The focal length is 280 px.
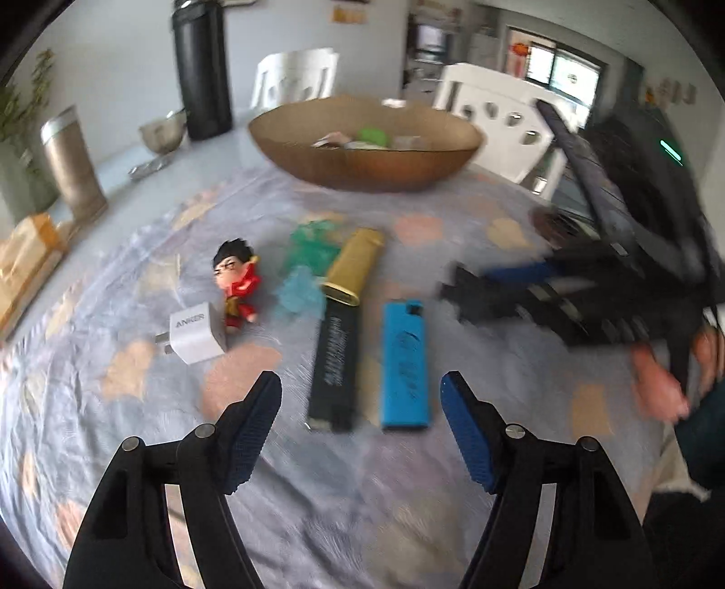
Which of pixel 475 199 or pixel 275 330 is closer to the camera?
pixel 275 330

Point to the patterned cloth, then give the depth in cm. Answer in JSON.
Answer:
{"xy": [453, 498], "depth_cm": 10.8}

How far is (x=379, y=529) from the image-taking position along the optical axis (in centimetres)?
9.9

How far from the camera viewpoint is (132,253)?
0.693ft

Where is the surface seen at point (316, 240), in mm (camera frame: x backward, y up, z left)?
(-201, 46, 32)

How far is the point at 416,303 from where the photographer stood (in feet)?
0.56

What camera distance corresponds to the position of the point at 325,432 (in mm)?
131

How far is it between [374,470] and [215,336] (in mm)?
110

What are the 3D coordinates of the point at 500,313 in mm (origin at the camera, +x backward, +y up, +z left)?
(-138, -5, -77)

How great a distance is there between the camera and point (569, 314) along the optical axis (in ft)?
0.30

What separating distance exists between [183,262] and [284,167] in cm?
12.3

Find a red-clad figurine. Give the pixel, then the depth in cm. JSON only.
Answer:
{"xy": [236, 281], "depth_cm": 16.6}

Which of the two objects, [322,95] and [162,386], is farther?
[322,95]

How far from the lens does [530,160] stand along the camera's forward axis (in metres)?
0.51

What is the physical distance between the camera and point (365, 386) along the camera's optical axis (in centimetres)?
14.8

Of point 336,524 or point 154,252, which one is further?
point 154,252

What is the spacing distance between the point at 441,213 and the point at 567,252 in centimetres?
13.6

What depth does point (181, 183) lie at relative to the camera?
30.6 cm

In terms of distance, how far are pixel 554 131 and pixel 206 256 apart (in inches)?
13.40
